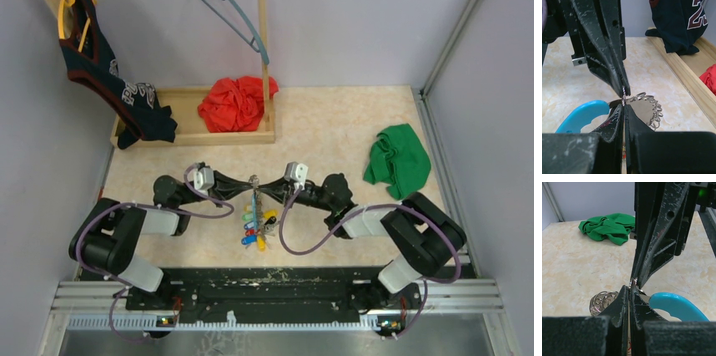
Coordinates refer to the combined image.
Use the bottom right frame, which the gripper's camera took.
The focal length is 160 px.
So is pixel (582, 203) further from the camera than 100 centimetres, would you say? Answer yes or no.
No.

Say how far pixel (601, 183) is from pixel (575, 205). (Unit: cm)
Roughly 18.5 centimetres.

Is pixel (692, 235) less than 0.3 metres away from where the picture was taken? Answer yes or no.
No.

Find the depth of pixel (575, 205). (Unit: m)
Roughly 0.801 metres.

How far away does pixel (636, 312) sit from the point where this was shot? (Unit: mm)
Roughly 85 millimetres.

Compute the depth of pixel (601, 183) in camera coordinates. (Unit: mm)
Roughly 709 millimetres.

